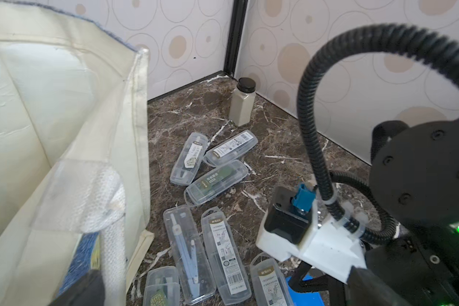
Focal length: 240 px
Query: If the hand keeps moving straight where it points, how far until the fingertips are level with the white barcode label at (219,231)?
Result: 22.7 centimetres
Query: Give the horizontal offset in the image from the fingertips to the white barcode label at (219,231).
Result: left by 0.9 centimetres
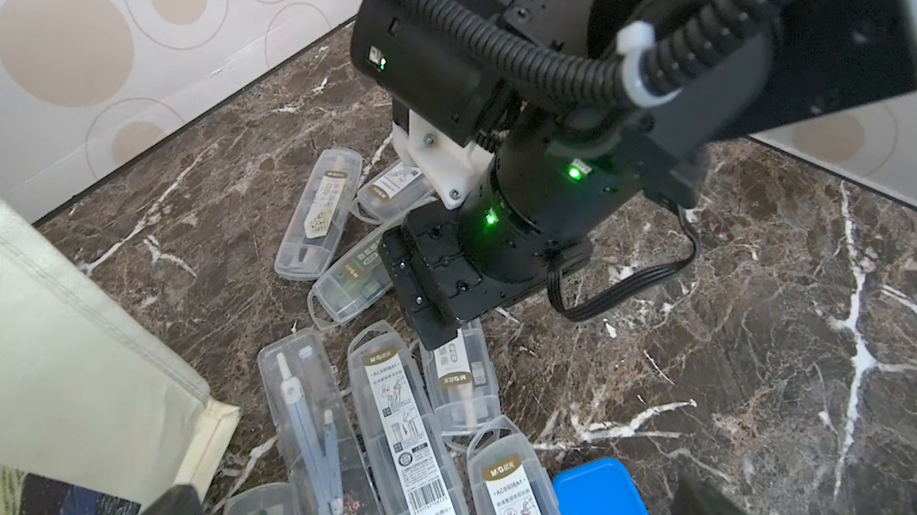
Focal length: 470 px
Query: If the hand keeps moving straight where it points, how far until the fingertips are level with the white barcode label at (398,412)?
Result: 16.1 centimetres
Query: Give the horizontal offset in the image from the fingertips to the white barcode label at (398,412).
Result: left by 2.5 centimetres
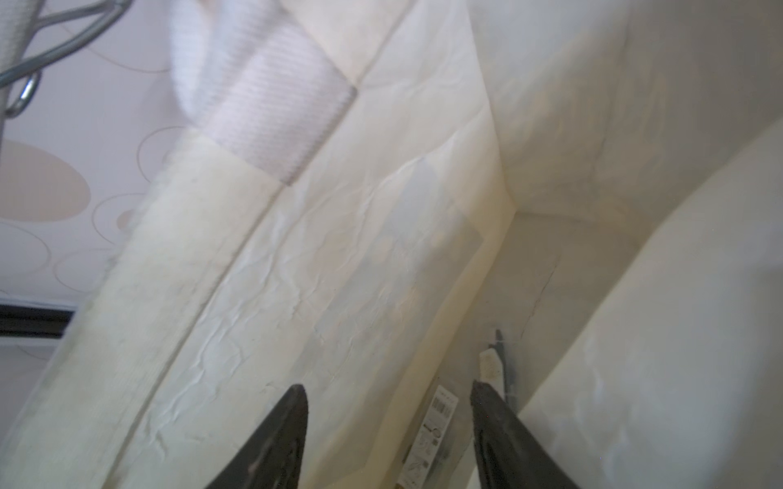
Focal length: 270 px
Query: If the hand keeps moving straight where it points, how far until the fingertips are level with the white barcode label at (417,465)?
Result: 9.0 centimetres
Query: Give the horizontal offset in the image from the fingertips to the white barcode label at (417,465).
Result: right by 2.9 centimetres
